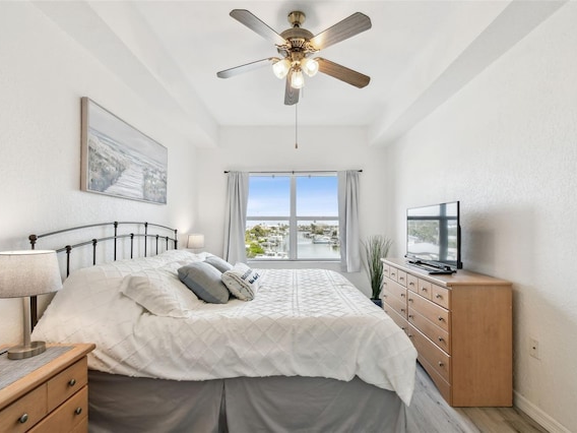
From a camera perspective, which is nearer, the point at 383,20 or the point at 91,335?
the point at 91,335

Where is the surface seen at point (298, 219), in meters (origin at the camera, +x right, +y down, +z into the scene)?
(0.16, 0.04, 5.04)

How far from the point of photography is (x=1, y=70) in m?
1.59

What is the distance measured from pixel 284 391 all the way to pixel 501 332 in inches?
62.0

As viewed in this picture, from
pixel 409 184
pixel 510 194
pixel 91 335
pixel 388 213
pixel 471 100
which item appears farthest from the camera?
pixel 388 213

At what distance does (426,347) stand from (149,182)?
301 cm

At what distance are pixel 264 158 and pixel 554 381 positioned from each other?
4154mm

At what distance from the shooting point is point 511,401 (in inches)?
83.2

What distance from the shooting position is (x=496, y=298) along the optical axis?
2.15m

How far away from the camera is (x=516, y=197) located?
2154 mm

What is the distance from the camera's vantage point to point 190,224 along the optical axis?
14.8 ft

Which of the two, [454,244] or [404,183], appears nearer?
[454,244]

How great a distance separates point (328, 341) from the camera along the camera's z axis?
5.82 feet

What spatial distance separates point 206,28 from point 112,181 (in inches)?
56.6

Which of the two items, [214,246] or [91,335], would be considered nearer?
[91,335]

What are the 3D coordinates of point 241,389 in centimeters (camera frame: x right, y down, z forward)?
(-27, 101, 178)

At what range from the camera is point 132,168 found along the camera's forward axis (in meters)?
2.80

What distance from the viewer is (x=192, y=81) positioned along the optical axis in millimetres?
3332

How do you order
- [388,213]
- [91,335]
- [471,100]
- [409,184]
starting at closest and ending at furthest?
[91,335] → [471,100] → [409,184] → [388,213]

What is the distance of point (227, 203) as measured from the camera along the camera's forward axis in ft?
15.8

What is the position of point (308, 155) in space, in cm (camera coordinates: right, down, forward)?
(32, -99, 489)

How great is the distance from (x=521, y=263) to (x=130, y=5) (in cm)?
325

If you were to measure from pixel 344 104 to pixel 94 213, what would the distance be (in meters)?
3.08
